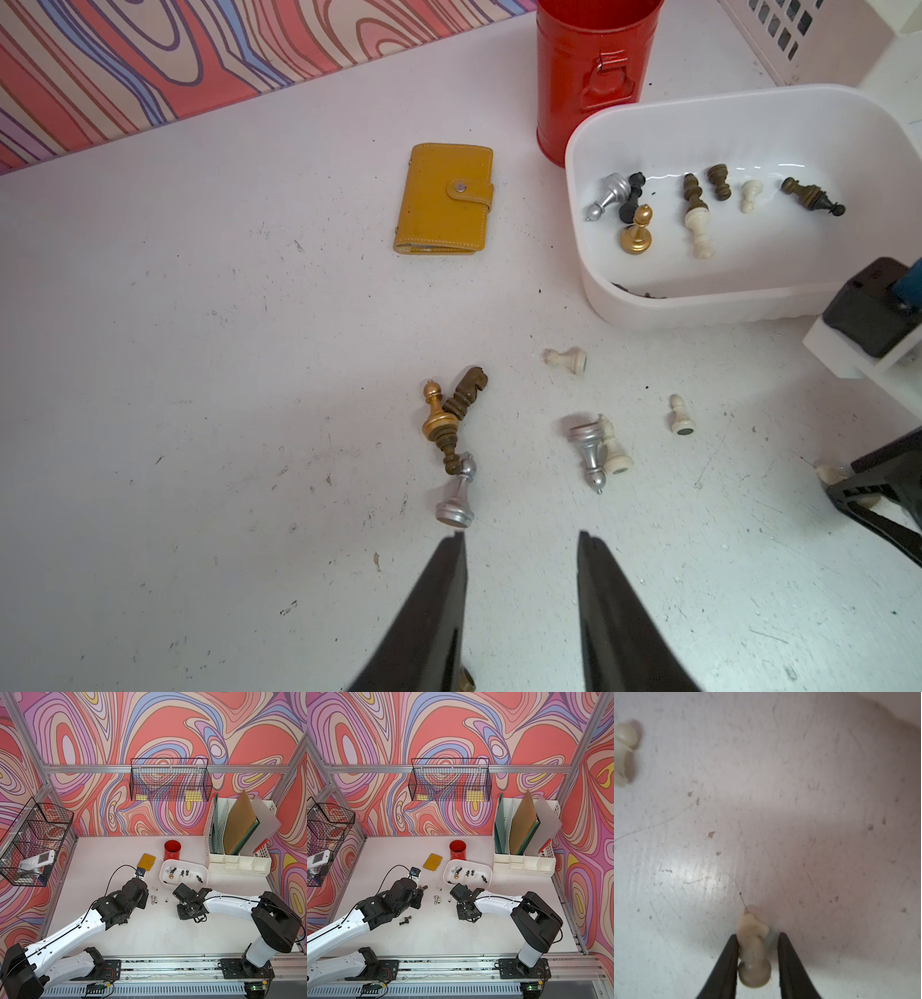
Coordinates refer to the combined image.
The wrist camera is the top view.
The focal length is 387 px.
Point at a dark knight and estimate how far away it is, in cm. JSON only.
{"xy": [469, 390], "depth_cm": 27.7}
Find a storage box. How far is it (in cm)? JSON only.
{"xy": [711, 308], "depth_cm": 24.4}
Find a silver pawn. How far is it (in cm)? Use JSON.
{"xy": [454, 500], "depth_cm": 24.8}
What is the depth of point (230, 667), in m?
0.237
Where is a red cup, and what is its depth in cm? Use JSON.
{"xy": [585, 60], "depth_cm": 27.7}
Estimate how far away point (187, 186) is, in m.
0.388
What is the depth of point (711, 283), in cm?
31.0
